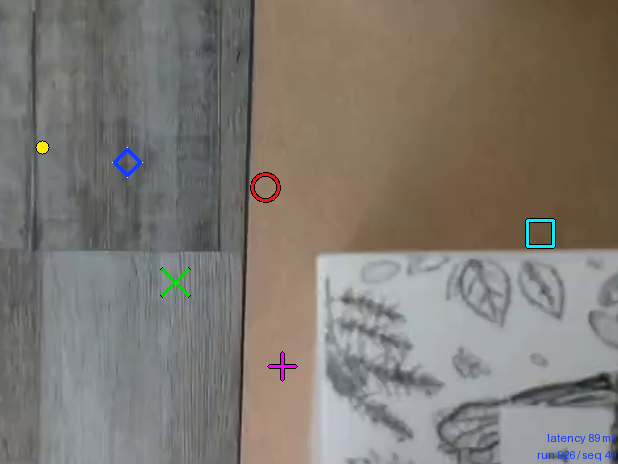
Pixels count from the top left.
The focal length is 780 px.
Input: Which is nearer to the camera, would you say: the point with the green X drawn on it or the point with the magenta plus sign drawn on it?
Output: The point with the magenta plus sign drawn on it is nearer.
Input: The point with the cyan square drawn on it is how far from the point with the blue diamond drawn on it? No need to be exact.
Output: About 188 millimeters.
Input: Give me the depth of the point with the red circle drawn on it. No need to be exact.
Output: Somewhere near 294 millimeters.
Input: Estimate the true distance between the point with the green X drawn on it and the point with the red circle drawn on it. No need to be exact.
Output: roughly 93 millimeters
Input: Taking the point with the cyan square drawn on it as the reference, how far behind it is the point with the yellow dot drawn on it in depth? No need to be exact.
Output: 72 millimeters more distance.
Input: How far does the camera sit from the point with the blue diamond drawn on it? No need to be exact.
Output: The depth is 367 millimeters.
